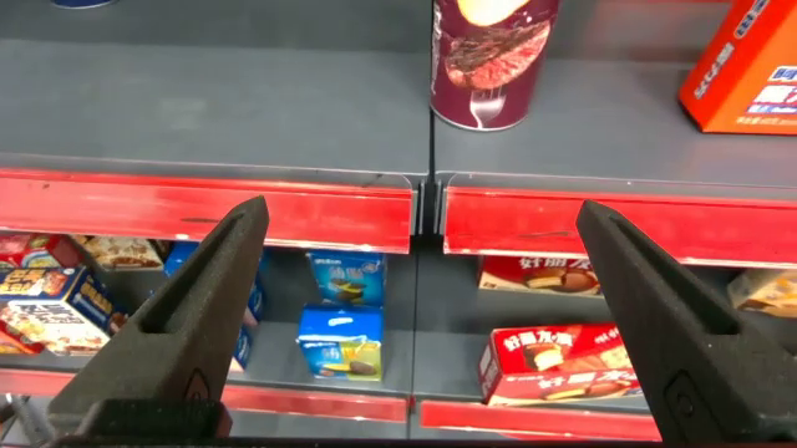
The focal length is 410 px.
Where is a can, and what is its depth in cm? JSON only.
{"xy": [491, 32], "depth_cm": 21.1}
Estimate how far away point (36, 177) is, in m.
0.248
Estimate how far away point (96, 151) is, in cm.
25.0
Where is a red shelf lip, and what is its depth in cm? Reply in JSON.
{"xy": [344, 217], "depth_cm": 24.4}
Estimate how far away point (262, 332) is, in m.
0.591
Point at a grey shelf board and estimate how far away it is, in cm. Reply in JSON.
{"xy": [181, 87], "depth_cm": 29.0}
